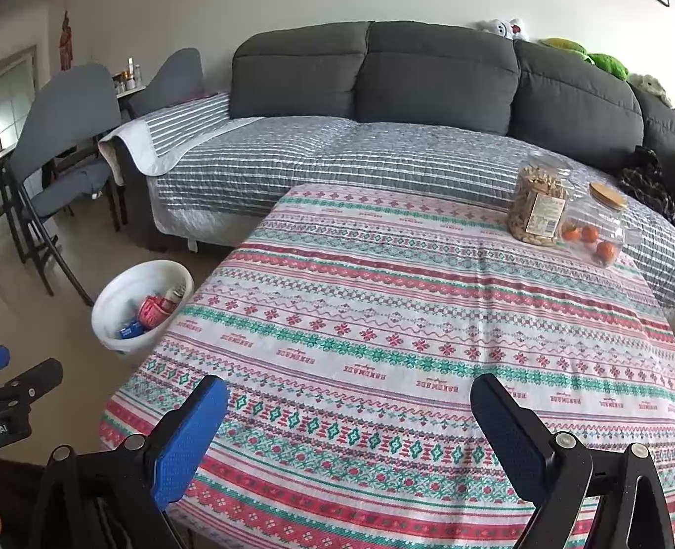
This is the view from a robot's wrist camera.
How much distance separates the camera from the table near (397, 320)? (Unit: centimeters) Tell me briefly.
The estimated depth of the table near (397, 320) from the camera is 32.9 cm.
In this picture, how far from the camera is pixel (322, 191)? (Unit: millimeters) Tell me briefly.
The camera sees pixel (322, 191) at a depth of 586 mm.
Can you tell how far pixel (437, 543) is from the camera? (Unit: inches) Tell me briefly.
Pixel (437, 543) appears at a camera distance of 5.7 in.
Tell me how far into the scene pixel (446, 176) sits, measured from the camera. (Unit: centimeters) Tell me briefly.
Pixel (446, 176) has a depth from the camera of 56.7 cm.
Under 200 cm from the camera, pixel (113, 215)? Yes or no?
yes
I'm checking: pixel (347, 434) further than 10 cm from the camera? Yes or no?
yes
